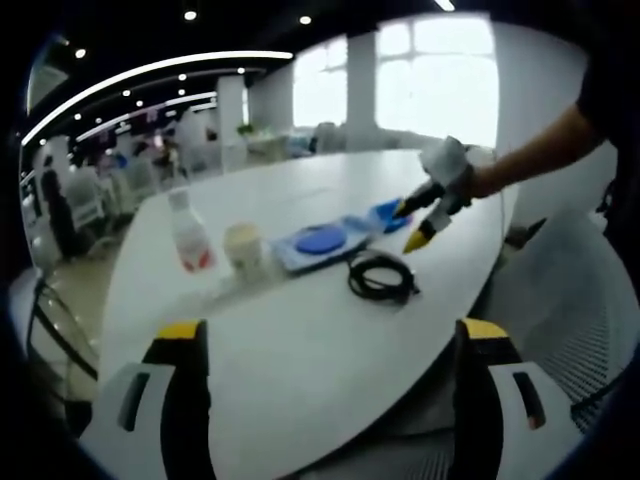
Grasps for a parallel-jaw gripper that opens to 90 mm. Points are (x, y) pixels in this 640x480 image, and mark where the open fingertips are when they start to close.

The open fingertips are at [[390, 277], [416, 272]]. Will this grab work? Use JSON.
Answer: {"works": true}

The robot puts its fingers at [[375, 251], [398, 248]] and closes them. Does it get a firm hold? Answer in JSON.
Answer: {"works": false, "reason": "misses"}

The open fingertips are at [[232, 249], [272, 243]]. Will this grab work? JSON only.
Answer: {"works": false, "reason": "finger_hits_object"}

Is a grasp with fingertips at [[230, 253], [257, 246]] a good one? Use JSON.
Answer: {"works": false, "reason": "too_narrow"}

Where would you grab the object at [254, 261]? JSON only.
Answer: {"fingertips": [[220, 255], [266, 243]]}

